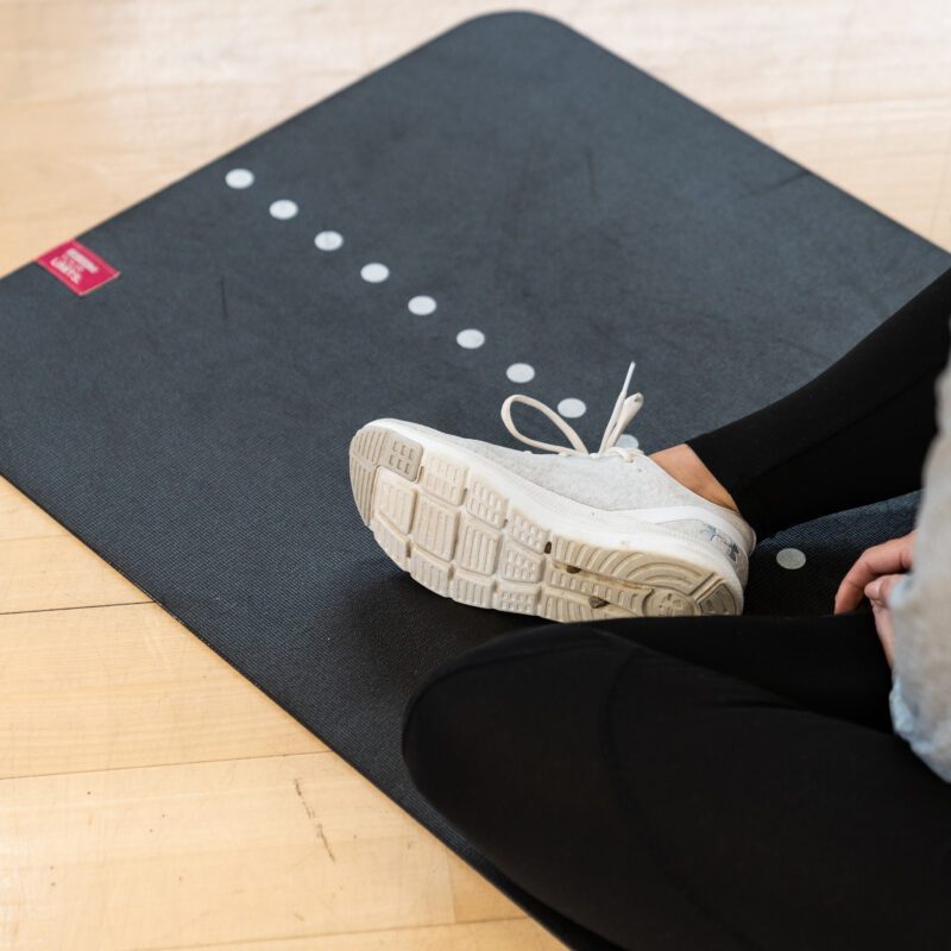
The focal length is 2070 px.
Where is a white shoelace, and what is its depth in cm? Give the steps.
Pixel: (568, 430)
Endpoints: (505, 426), (629, 424)
Span in the image = sqrt((629 - 505)^2 + (426 - 424)^2) = 124 px
Physical span: about 8.1 cm
Distance = focal length * physical span / span in the image = 2070 * 8.1 / 124 = 135.2 cm
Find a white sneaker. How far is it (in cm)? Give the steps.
Pixel: (549, 521)
Endpoints: (353, 482), (745, 564)
Span in the image = sqrt((745 - 353)^2 + (564 - 482)^2) = 400 px
Physical span: about 24.8 cm
Distance = focal length * physical span / span in the image = 2070 * 24.8 / 400 = 128.3 cm
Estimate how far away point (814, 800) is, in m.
1.050
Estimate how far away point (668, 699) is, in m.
1.089
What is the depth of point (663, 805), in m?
1.057
